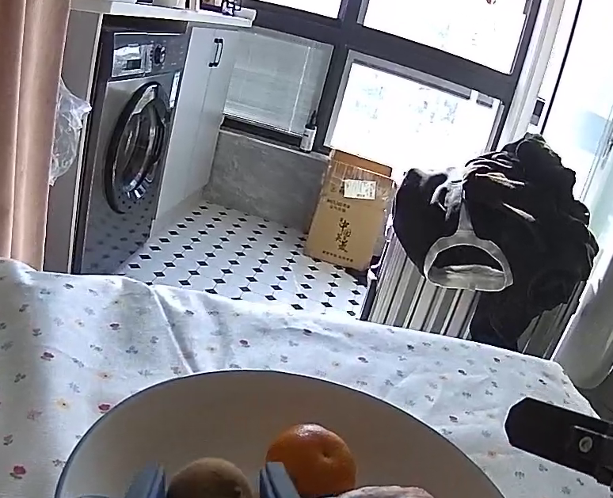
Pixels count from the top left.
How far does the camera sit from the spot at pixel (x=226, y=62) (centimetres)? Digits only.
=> 249.9
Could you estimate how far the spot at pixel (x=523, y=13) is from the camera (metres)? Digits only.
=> 2.377
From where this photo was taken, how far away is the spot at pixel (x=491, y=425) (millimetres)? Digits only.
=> 387
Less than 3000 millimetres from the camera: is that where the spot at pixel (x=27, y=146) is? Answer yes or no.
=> yes
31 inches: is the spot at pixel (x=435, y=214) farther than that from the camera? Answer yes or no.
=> yes
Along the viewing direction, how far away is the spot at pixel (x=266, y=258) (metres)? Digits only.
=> 2.404
